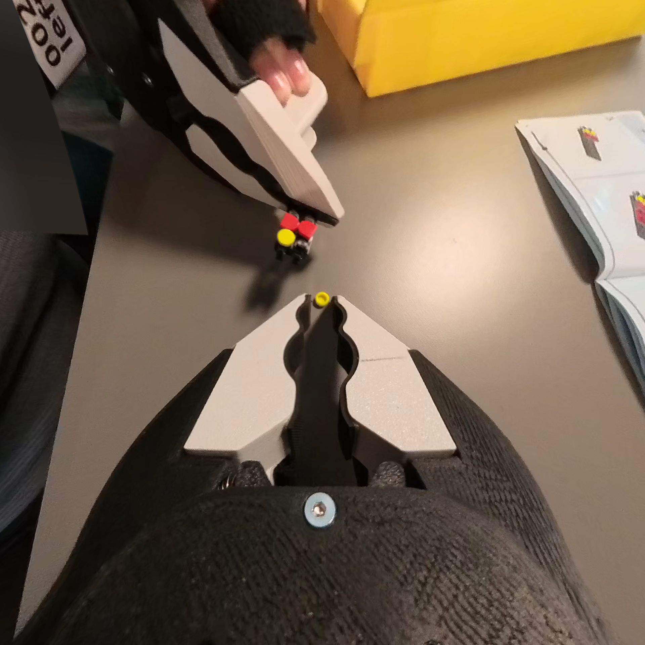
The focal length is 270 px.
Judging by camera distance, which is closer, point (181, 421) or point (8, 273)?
point (181, 421)

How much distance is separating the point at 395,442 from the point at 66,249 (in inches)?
11.97

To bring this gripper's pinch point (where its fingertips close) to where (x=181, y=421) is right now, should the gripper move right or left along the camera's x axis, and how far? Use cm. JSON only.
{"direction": "left", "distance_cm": 3.7}

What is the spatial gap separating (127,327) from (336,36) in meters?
0.24

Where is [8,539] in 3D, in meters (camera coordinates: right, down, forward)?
(-0.255, 0.176, 0.220)

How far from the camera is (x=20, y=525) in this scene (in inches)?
8.71

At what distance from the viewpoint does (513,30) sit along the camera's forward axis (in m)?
0.19

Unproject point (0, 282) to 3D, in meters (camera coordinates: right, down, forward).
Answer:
(-0.186, -0.023, 0.156)

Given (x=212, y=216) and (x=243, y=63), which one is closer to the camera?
(x=243, y=63)

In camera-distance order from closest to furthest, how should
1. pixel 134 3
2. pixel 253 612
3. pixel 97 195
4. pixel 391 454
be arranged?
pixel 253 612 → pixel 391 454 → pixel 134 3 → pixel 97 195

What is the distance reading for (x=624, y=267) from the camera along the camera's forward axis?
0.16m

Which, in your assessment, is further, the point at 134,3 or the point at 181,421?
the point at 134,3

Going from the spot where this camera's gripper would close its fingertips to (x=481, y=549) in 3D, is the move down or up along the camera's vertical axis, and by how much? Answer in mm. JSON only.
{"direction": "down", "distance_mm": 51}

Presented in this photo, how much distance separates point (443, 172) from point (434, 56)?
8.0 centimetres

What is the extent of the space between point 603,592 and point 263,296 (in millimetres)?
213

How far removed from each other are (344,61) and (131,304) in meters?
0.24

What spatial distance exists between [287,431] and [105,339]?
13.3 centimetres

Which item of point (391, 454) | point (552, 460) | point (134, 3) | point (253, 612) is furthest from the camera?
point (552, 460)

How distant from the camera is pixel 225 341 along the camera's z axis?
0.485 ft

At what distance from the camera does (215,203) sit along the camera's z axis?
0.17 m

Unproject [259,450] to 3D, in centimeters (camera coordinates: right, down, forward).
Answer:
(-1.5, 3.1, 6.6)

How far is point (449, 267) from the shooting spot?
0.17m

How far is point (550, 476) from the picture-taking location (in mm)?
134

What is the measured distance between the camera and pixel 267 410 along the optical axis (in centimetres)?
7.4

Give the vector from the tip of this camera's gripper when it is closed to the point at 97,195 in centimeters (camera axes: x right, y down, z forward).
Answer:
(-24.5, -12.5, 14.2)

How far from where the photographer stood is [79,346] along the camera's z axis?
0.14 m

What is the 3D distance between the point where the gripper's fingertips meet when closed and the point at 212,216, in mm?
89
